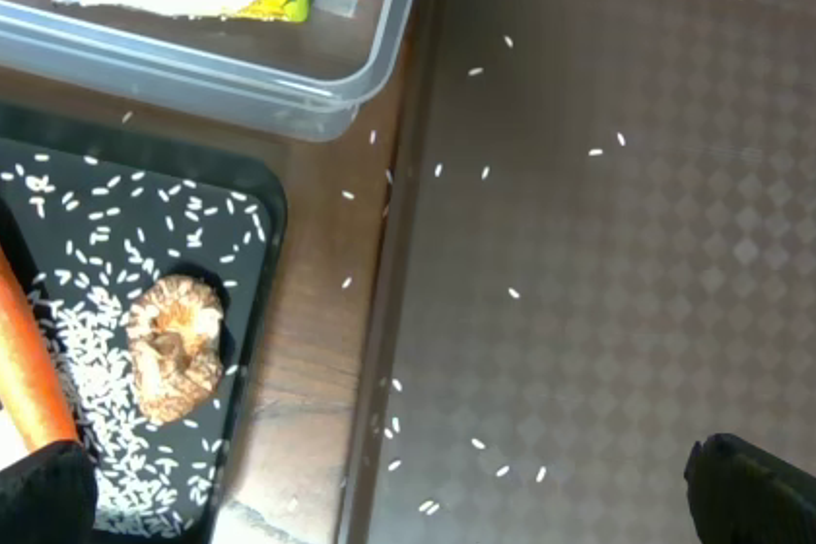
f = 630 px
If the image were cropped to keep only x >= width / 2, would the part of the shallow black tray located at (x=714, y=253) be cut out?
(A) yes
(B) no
(B)

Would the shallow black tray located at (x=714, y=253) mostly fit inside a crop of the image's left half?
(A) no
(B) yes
(A)

